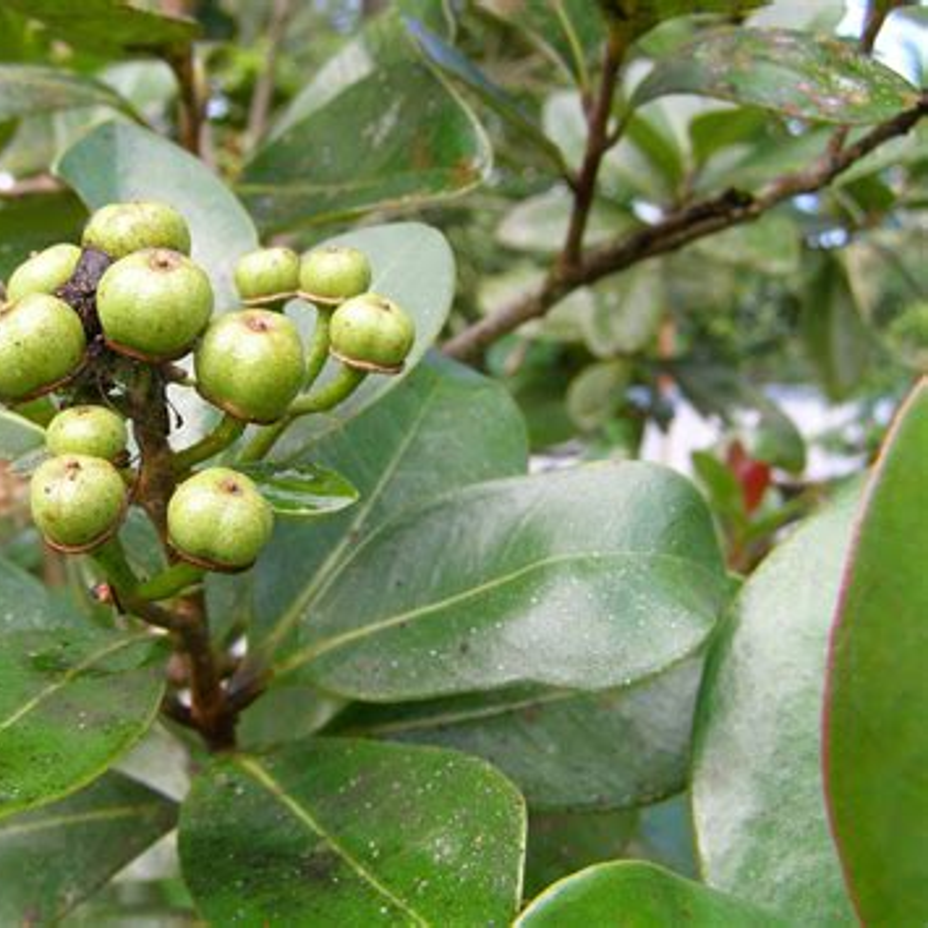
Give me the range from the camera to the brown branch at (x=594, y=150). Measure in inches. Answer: 18 inches
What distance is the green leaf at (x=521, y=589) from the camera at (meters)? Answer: 0.35 meters
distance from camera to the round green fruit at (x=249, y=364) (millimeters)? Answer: 298 millimeters
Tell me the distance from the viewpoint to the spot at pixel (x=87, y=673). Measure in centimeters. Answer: 33 centimeters
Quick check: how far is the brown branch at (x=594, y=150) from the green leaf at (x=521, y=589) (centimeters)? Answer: 14 centimeters
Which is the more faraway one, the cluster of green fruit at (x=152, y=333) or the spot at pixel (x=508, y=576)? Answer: the spot at pixel (x=508, y=576)
